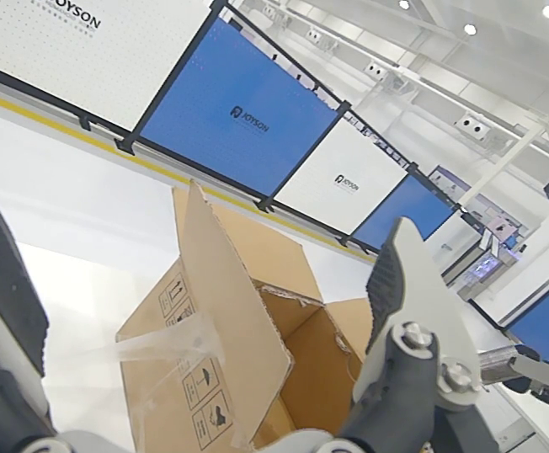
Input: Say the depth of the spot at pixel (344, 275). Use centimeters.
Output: About 387.3 centimeters
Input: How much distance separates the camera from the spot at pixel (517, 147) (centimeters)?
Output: About 814.5 centimeters
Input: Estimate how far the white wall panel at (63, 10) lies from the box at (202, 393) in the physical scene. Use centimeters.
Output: About 225.5 centimeters
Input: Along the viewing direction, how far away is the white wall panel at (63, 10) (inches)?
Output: About 74.4 inches
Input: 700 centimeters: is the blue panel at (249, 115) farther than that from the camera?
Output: No
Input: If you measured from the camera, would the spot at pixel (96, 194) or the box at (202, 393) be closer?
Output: The box at (202, 393)
